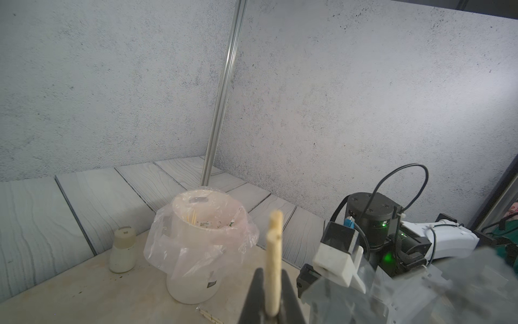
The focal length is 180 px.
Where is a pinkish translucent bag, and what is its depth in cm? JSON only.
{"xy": [186, 249], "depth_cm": 37.4}
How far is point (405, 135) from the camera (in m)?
0.603
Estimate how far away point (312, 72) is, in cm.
67.3
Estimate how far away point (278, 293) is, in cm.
6.8
